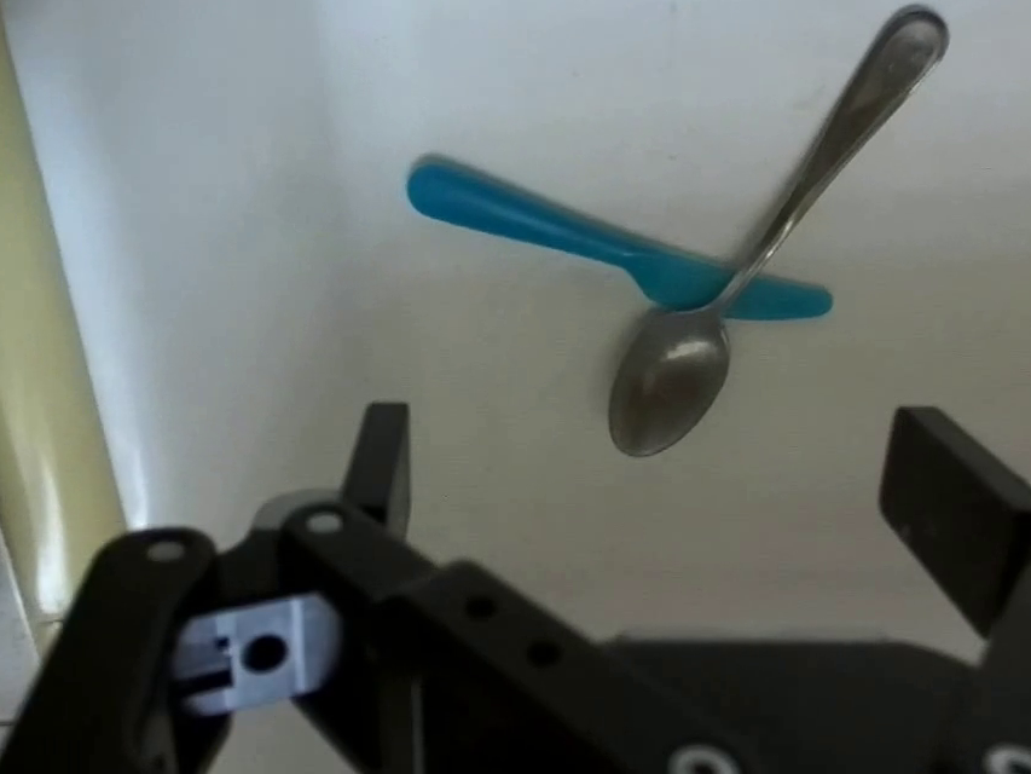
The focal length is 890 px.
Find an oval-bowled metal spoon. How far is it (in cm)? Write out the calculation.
Location: (670, 379)
Edges: (620, 449), (913, 6)
Size in the image = sqrt((913 - 620)^2 + (449 - 6)^2) = 531 px
True size: about 19.6 cm
Distance = focal length * true size / size in the image = 890 * 19.6 / 531 = 32.9 cm
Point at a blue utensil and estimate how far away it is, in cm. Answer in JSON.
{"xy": [471, 201], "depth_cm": 34.4}
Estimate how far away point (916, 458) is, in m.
0.149
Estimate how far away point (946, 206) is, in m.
0.337
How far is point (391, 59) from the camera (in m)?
0.334
